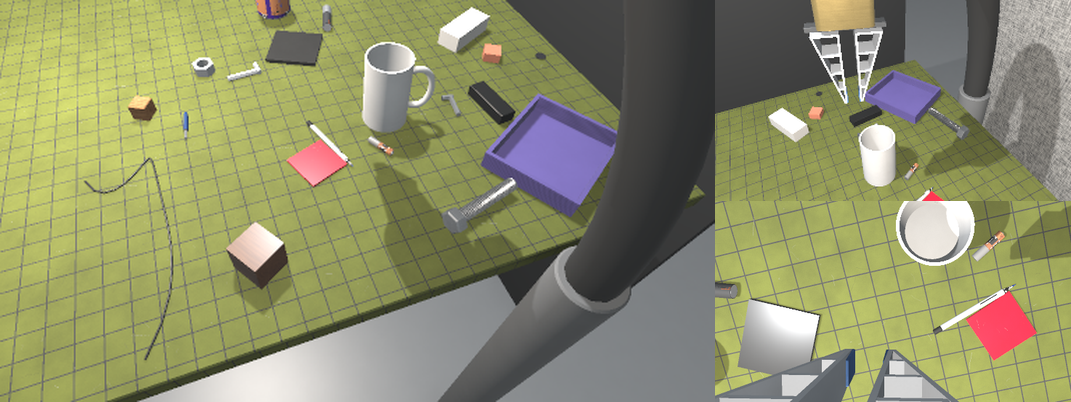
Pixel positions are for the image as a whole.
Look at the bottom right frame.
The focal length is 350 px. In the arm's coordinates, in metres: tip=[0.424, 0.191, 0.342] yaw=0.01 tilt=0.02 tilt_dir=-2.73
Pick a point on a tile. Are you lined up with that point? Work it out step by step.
Tile: at (1001, 326)
Spot straight below the gripper: (902, 292)
Offset right in the picture ≈ 0.125 m
Offset up in the picture ≈ -0.040 m
Picture right, in the arm's axes = (cos(yaw), sin(yaw)) = (cos(0.01), sin(0.01)) = (1.000, 0.010)
Picture up, in the arm's axes = (-sin(yaw), cos(yaw)) = (-0.010, 1.000)
Move = offset right × picture right + offset up × picture up = 0.125 × (1.000, 0.010) + (-0.040) × (-0.010, 1.000) = (0.125, -0.039) m
Target = tip + move = (0.424, 0.191) + (0.125, -0.039) = (0.549, 0.152) m
Distance to move = √(0.125² + (-0.039)²) = 0.131 m
Lined up (within 0.02 m)? 0.131 ≥ 0.02, so no
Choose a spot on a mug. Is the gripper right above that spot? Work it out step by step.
Mug: at (935, 222)
Spot straight below the gripper: (902, 292)
Offset right in the picture ≈ 0.039 m
Offset up in the picture ≈ 0.086 m
Picture right, in the arm's axes = (cos(yaw), sin(yaw)) = (cos(0.01), sin(0.01)) = (1.000, 0.010)
Picture up, in the arm's axes = (-sin(yaw), cos(yaw)) = (-0.010, 1.000)
Move = offset right × picture right + offset up × picture up = 0.039 × (1.000, 0.010) + 0.086 × (-0.010, 1.000) = (0.038, 0.086) m
Target = tip + move = (0.424, 0.191) + (0.038, 0.086) = (0.462, 0.277) m
Distance to move = √(0.038² + 0.086²) = 0.094 m
Lined up (within 0.02 m)? 0.094 ≥ 0.02, so no
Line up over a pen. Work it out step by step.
Pen: at (972, 309)
Spot straight below the gripper: (902, 292)
Offset right in the picture ≈ 0.087 m
Offset up in the picture ≈ -0.020 m
Picture right, in the arm's axes = (cos(yaw), sin(yaw)) = (cos(0.01), sin(0.01)) = (1.000, 0.010)
Picture up, in the arm's axes = (-sin(yaw), cos(yaw)) = (-0.010, 1.000)
Move = offset right × picture right + offset up × picture up = 0.087 × (1.000, 0.010) + (-0.020) × (-0.010, 1.000) = (0.087, -0.019) m
Target = tip + move = (0.424, 0.191) + (0.087, -0.019) = (0.511, 0.172) m
Distance to move = √(0.087² + (-0.019)²) = 0.089 m
Lined up before moving (within 0.02 m)? 0.089 ≥ 0.02, so no
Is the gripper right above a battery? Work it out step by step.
Battery: at (988, 246)
Spot straight below the gripper: (902, 292)
Offset right in the picture ≈ 0.103 m
Offset up in the picture ≈ 0.059 m
Picture right, in the arm's axes = (cos(yaw), sin(yaw)) = (cos(0.01), sin(0.01)) = (1.000, 0.010)
Picture up, in the arm's axes = (-sin(yaw), cos(yaw)) = (-0.010, 1.000)
Move = offset right × picture right + offset up × picture up = 0.103 × (1.000, 0.010) + 0.059 × (-0.010, 1.000) = (0.102, 0.060) m
Target = tip + move = (0.424, 0.191) + (0.102, 0.060) = (0.526, 0.251) m
Distance to move = √(0.102² + 0.060²) = 0.118 m
Lined up (within 0.02 m)? 0.118 ≥ 0.02, so no
